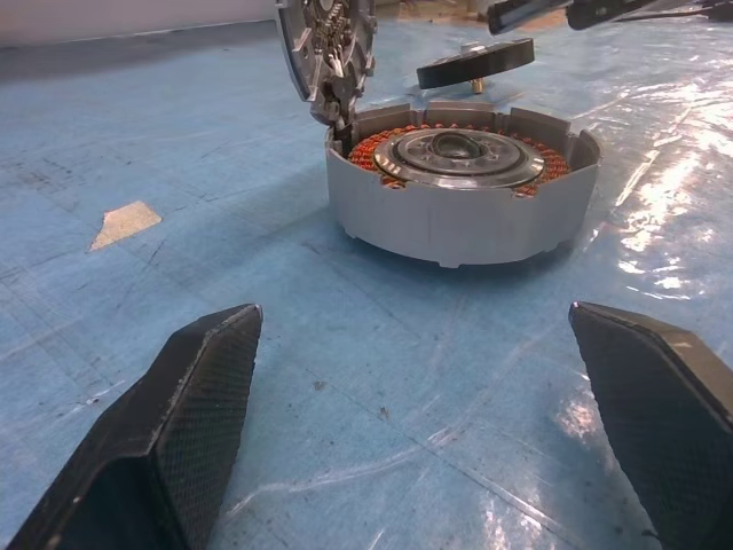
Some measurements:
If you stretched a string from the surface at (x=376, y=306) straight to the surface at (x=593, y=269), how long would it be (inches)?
3.2
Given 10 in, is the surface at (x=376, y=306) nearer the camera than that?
Yes.
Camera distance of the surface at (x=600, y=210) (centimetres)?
20.0
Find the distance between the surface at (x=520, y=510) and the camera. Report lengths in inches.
3.7
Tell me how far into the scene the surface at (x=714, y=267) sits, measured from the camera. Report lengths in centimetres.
16.4
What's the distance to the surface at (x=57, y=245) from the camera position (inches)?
6.9
